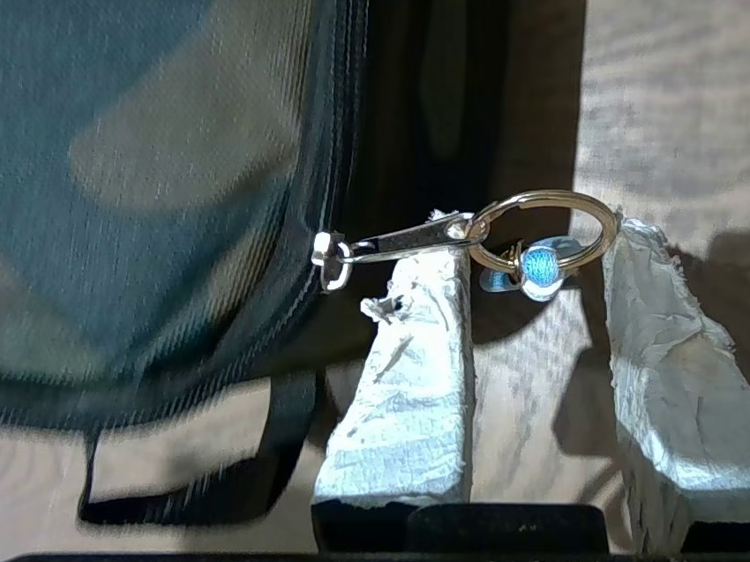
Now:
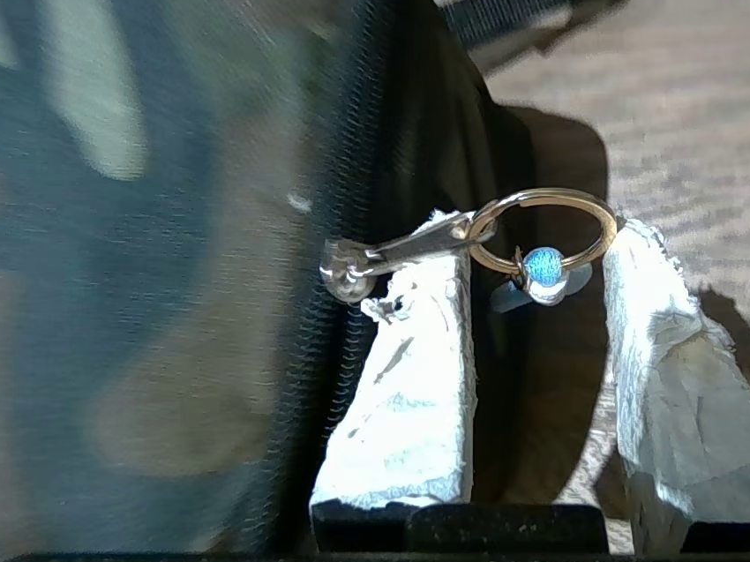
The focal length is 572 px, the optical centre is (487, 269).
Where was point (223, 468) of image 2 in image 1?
[188, 201]
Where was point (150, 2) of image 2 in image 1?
out of view
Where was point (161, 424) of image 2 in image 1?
[112, 160]
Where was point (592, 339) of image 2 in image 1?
[560, 160]
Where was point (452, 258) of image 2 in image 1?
on the gripper
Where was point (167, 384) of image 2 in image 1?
[116, 115]
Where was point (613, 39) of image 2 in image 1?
out of view
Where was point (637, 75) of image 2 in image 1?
out of view
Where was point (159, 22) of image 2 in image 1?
out of view
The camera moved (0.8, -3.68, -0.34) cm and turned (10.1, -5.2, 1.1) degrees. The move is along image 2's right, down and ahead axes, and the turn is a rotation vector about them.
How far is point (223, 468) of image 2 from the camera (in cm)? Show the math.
In image 1: (188, 201)
Lens distortion: small
With the camera's turn undone = (188, 201) rotated by (-10.1, 5.2, -1.1) degrees = (252, 308)
Shift in y = 308 - 468 = -160 px
Pixels from centre = 308 - 269 = 39 px
Depth = (focal length * move down - pixels from centre * move ahead) / shift = (572 * (-3.68) - 39 * (-0.34)) / (-160) = (-2104.96 - (-13.26)) / (-160) = -2091.7 / (-160) = 13.1 cm
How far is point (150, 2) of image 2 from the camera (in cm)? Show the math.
In image 1: out of view, so can't triangulate
Depth by eye ≈ 15.0 cm
